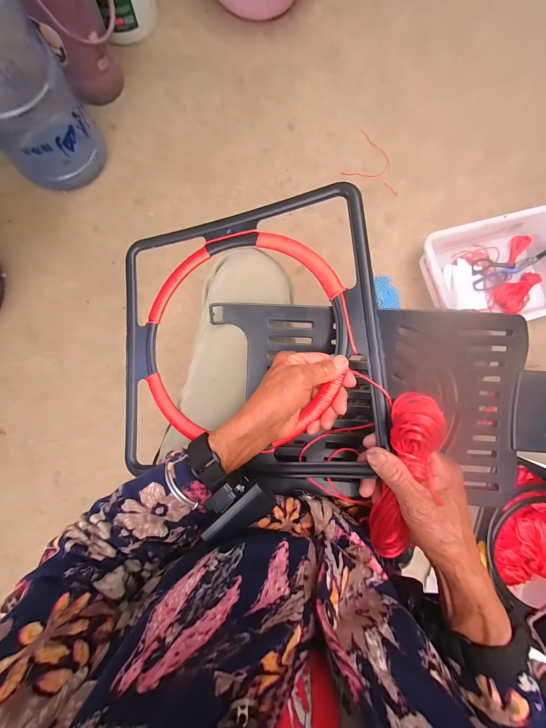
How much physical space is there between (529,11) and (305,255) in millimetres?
1866

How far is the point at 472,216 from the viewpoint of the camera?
882mm

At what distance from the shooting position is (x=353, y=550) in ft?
0.918

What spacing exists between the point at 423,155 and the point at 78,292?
3.887 feet

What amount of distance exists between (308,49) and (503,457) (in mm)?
1344

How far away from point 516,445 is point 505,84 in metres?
1.429

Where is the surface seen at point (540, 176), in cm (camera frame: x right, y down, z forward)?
(93.1, -65.3, 93.1)

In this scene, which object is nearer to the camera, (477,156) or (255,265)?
(255,265)

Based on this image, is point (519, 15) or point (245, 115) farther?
point (519, 15)

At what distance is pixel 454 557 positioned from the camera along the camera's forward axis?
22.6cm

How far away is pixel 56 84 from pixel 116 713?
101.0 centimetres

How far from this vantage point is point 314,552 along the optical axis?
9.31 inches

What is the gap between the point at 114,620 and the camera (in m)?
0.205

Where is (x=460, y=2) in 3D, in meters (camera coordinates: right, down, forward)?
(0.774, -1.492, 1.102)

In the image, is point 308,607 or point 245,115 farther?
point 245,115

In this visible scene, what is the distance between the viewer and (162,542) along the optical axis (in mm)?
254

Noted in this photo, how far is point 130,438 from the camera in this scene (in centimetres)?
34.9

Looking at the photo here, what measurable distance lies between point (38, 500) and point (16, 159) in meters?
0.858

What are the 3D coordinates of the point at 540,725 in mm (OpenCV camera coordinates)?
(215, 289, 214)

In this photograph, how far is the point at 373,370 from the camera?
0.928ft

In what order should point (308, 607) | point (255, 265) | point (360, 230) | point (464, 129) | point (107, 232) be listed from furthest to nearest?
point (464, 129) → point (107, 232) → point (255, 265) → point (360, 230) → point (308, 607)

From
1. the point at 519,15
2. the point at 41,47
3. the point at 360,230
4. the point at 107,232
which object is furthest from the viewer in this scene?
the point at 519,15

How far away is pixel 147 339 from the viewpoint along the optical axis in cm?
36.7
